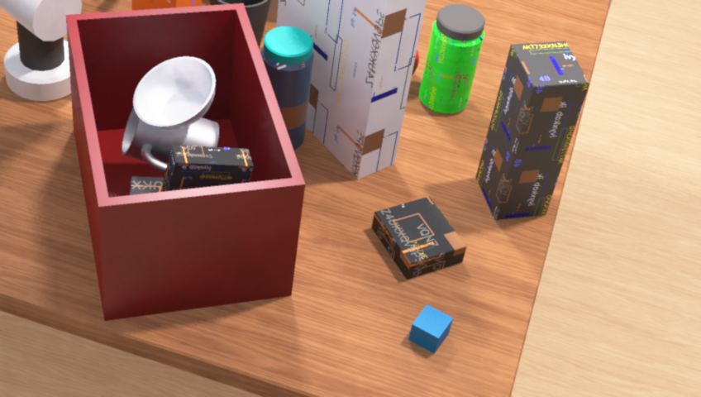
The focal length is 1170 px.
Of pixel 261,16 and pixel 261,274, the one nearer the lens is pixel 261,274.
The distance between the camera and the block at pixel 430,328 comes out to 122 centimeters.
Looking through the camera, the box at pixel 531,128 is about 129 centimeters away.
